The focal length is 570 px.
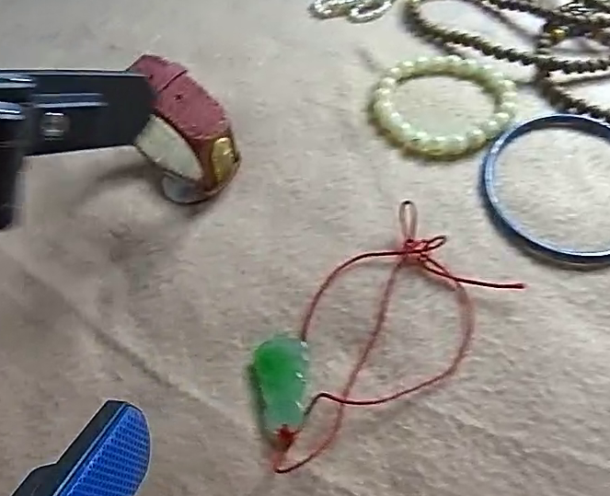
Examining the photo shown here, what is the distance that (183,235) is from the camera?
0.693 ft

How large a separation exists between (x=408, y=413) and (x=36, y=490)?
10.9 cm

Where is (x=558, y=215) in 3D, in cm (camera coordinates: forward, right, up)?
(18.7, 9.0, 1.1)

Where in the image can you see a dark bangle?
(571, 192)

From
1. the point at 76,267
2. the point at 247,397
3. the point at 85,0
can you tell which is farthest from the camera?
the point at 85,0

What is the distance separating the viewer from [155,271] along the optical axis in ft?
0.67

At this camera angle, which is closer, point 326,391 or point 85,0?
point 326,391

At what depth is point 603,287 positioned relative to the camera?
0.553 feet

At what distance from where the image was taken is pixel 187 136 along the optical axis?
185 mm

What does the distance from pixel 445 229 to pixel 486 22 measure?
13.3 centimetres

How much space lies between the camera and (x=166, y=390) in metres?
0.18

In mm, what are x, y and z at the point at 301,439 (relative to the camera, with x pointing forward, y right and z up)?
(160, -2, -56)

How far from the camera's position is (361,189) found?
0.21 metres

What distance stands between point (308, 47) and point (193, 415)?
0.592 ft

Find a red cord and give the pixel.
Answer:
(283,438)

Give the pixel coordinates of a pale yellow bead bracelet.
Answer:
(445, 108)

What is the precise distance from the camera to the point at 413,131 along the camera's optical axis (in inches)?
8.51

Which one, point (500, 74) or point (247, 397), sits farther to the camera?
point (500, 74)

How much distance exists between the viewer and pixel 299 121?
23.4 centimetres

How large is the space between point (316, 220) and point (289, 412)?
7.1 cm
